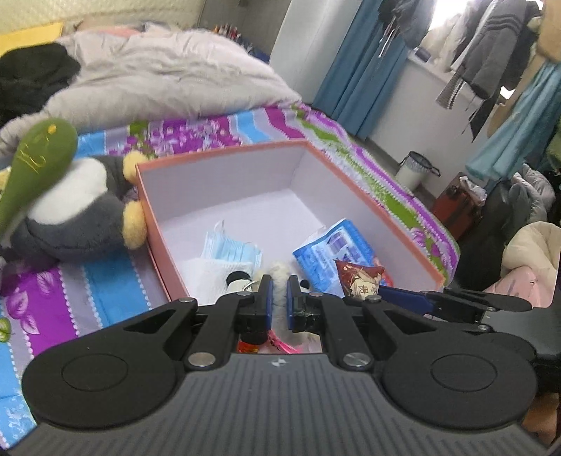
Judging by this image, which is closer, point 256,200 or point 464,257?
point 256,200

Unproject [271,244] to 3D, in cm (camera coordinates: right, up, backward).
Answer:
(-1.4, -3.8, -42.9)

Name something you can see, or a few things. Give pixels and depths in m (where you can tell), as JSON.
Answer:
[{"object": "green plush club", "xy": [31, 164]}, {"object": "white cloth", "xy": [217, 277], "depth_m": 0.328}, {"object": "open orange box", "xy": [224, 154], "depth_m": 0.380}, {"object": "grey duvet", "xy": [168, 80], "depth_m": 0.549}, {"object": "bin", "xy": [414, 172], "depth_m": 1.834}, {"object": "blue packet", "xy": [333, 248], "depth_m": 0.385}]

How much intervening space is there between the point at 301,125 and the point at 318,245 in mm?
492

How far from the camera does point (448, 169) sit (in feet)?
5.95

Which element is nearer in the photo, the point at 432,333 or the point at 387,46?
the point at 432,333

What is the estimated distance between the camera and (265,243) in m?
0.43

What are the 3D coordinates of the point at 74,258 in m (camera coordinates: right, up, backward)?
(-0.252, -0.046, -0.247)

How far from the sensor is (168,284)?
27.0 centimetres

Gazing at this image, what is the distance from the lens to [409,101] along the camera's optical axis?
1860mm

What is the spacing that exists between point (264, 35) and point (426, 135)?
1504mm

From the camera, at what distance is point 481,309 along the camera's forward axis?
138 millimetres

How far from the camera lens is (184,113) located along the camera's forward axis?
555mm

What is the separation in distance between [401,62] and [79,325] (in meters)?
2.35

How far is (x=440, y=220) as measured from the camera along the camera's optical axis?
1.46 metres

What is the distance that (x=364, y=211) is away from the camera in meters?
0.41

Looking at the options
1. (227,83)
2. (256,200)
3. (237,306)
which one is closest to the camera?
(237,306)

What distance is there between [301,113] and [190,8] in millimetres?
1380
